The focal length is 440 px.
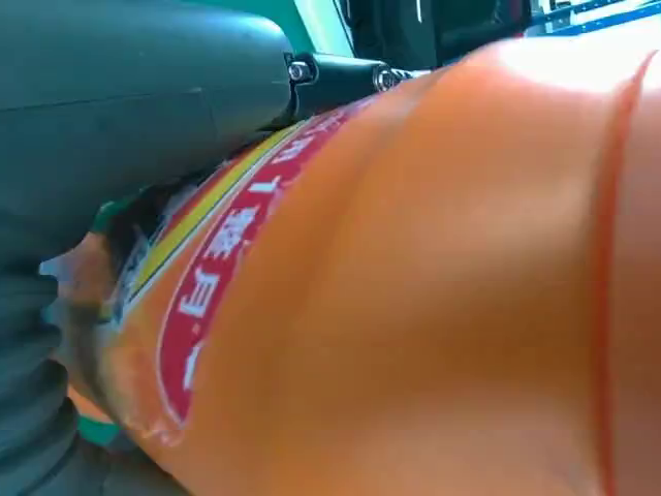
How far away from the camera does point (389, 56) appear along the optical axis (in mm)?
782

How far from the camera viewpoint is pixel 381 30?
29.07 inches

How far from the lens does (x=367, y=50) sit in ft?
2.55

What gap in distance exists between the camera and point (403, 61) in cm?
79.7
